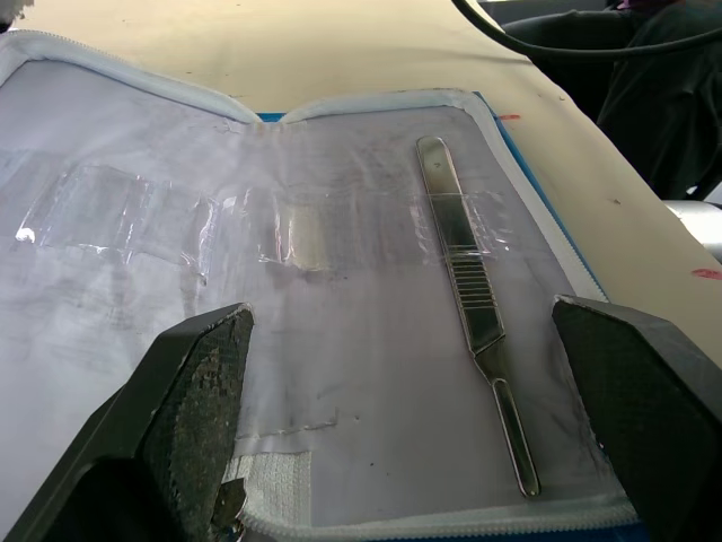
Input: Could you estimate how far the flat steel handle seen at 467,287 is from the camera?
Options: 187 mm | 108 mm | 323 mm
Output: 108 mm
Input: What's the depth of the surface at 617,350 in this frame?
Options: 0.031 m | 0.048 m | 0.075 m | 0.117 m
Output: 0.075 m
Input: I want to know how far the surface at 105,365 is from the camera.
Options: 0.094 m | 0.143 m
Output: 0.094 m
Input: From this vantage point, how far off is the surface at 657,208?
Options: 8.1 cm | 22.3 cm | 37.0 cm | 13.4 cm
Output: 13.4 cm
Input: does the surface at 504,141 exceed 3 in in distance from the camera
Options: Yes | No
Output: Yes
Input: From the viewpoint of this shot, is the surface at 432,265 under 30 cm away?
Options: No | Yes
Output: Yes
